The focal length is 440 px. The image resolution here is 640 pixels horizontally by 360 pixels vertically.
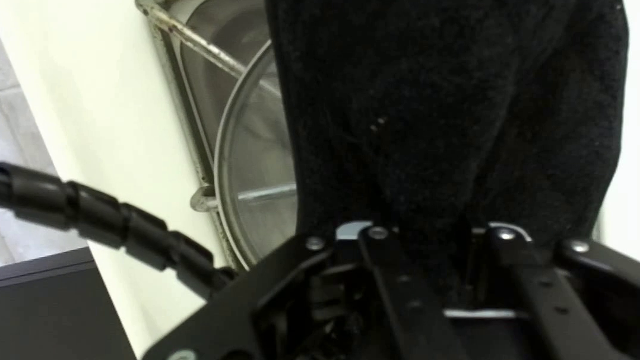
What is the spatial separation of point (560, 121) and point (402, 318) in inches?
3.72

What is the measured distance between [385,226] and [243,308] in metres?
0.057

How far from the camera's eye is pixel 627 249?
252 millimetres

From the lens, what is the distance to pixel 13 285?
48.4 centimetres

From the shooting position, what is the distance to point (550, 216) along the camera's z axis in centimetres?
15.2

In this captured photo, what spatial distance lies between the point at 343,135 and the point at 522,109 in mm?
59

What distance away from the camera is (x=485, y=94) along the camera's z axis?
0.407ft

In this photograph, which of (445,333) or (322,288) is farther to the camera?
(322,288)

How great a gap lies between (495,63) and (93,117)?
22.1cm

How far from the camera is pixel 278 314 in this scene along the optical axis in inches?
4.08

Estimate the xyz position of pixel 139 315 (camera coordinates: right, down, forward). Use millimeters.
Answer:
(-116, 88, 288)

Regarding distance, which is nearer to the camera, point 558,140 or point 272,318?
point 272,318

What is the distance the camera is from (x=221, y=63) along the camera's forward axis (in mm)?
225

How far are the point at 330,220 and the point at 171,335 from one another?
0.244ft

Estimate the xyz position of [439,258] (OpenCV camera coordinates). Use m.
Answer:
(0.041, 0.027, 0.149)

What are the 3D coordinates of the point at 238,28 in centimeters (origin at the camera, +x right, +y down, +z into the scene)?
(-4.4, -8.3, 23.7)

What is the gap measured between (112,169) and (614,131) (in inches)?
9.86

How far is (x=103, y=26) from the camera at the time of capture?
0.237m

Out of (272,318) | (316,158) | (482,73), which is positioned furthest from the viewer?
(316,158)

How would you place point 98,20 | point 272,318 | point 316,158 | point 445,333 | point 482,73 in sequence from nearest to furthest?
point 445,333, point 272,318, point 482,73, point 316,158, point 98,20

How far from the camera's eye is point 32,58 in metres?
0.240

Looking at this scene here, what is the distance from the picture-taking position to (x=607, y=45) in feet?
0.419

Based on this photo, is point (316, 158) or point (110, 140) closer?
point (316, 158)
